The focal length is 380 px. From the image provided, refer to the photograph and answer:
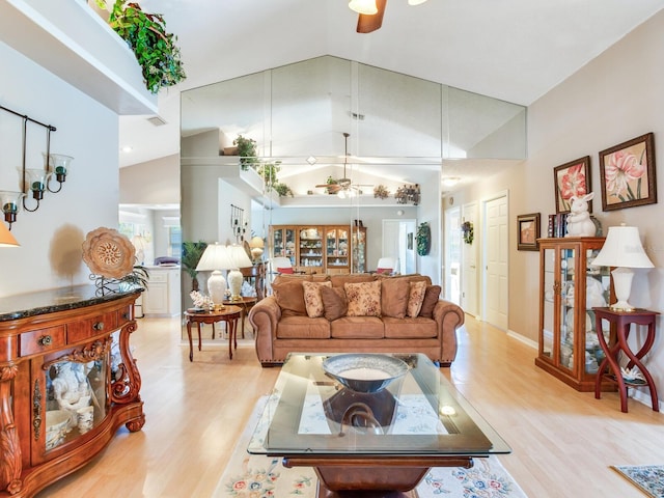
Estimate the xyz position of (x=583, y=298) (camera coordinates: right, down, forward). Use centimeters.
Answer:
(221, 43, 331)

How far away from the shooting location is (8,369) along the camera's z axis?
1641 mm

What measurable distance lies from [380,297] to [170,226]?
6098 mm

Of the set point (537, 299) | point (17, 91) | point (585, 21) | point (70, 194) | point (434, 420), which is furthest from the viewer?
point (537, 299)

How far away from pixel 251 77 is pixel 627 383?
5047 mm

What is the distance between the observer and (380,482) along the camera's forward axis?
1593 mm

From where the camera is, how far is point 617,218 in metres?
3.33

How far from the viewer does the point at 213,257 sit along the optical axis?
416 cm

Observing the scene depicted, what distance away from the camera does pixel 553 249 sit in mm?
3732

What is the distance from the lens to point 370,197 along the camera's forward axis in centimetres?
518

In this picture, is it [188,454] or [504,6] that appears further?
[504,6]

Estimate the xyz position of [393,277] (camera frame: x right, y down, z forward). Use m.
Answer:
(0.73, 0.34, 4.46)

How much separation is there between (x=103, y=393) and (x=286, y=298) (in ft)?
6.74

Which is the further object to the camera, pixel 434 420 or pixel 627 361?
pixel 627 361

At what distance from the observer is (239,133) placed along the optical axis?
16.1ft

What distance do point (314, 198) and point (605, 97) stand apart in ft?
11.1

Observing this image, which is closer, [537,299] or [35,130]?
[35,130]

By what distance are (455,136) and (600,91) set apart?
1.73m

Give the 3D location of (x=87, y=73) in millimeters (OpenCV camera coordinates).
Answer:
(-1549, -1115, 2383)

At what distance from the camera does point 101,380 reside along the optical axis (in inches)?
90.2

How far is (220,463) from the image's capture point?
2.15m

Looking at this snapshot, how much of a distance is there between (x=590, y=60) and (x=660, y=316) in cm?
244

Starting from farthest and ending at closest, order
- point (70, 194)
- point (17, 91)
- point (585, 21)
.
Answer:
point (585, 21), point (70, 194), point (17, 91)
